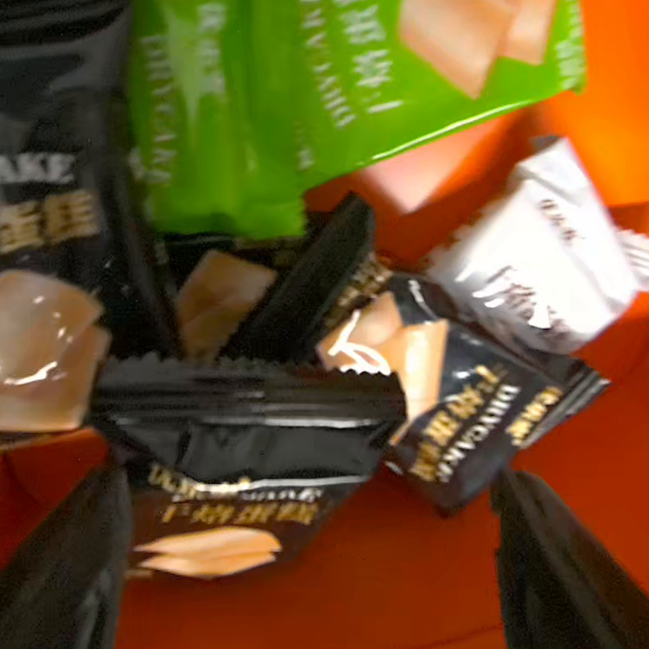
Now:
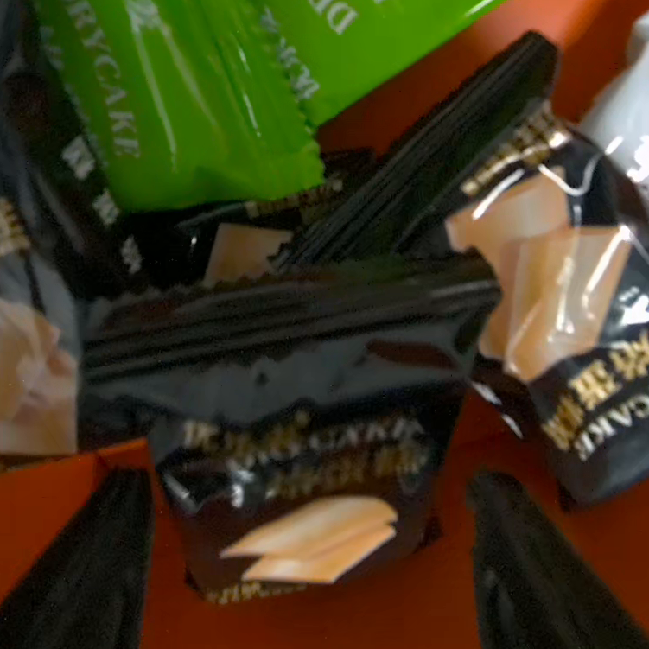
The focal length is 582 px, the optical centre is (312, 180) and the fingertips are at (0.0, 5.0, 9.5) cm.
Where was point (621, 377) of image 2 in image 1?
[459, 417]
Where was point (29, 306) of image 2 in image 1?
[78, 287]
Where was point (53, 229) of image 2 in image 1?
[110, 222]
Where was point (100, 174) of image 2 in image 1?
[145, 185]
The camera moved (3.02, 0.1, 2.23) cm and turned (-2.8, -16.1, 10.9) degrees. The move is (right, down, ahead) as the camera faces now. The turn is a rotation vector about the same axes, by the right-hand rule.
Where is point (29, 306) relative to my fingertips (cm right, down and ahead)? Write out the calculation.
Same point in image 1: (78, 287)
Lens distortion: small
With the camera's turn undone = (78, 287) rotated by (2.8, 16.1, -10.9) degrees = (273, 276)
Disparity in x = 273 - 29 = 244 px
Pixels from centre = 273 - 312 = -39 px
Depth = (focal length * move right - pixels from centre * move ahead) / disparity = (582 * 3.02 - (-39) * 2.23) / 244 = (1757.64 - (-86.97)) / 244 = 1844.61 / 244 = 7.6 cm
Right of the camera = (x - centre x) * depth / focal length = (29 - 312) * 7.6 / 582 = -3.7 cm
Down from the camera = (y - centre y) * depth / focal length = (306 - 180) * 7.6 / 582 = 1.6 cm
Offset = (right, down, depth) - fingertips = (-3.7, 1.6, 7.6) - (0.0, 5.0, 9.5) = (-3.7, -3.4, -1.9) cm
Between the fingers? no
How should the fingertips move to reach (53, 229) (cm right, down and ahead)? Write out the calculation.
Same point in image 1: (110, 222)
Lens distortion: small
With the camera's turn undone = (110, 222) rotated by (2.8, 16.1, -10.9) degrees = (289, 212)
Disparity in x = 289 - 53 = 236 px
Pixels from centre = 289 - 312 = -23 px
Depth = (focal length * move right - pixels from centre * move ahead) / disparity = (582 * 3.02 - (-23) * 2.23) / 236 = (1757.64 - (-51.29)) / 236 = 1808.93 / 236 = 7.7 cm
Right of the camera = (x - centre x) * depth / focal length = (53 - 312) * 7.7 / 582 = -3.4 cm
Down from the camera = (y - centre y) * depth / focal length = (229 - 180) * 7.7 / 582 = 0.6 cm
Offset = (right, down, depth) - fingertips = (-3.4, 0.6, 7.7) - (0.0, 5.0, 9.5) = (-3.4, -4.4, -1.8) cm
Between the fingers? no
